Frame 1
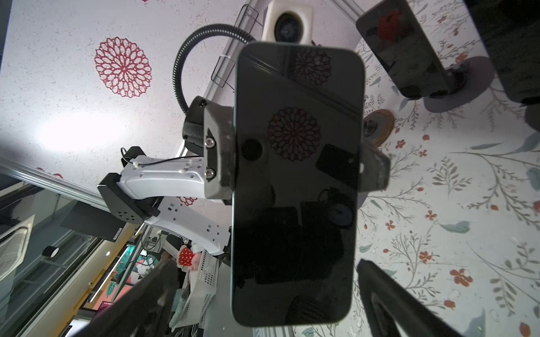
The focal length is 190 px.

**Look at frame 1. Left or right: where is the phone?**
right

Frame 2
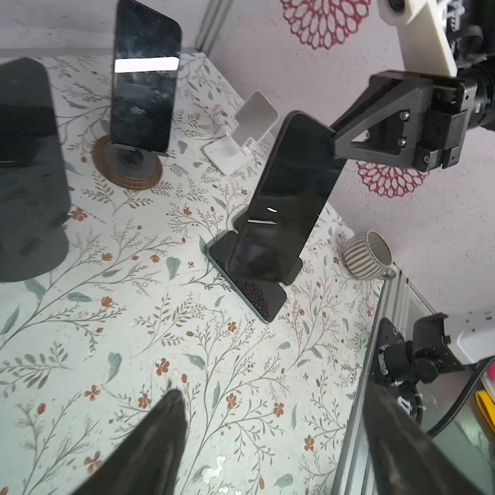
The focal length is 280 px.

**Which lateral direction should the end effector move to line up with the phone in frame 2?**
left

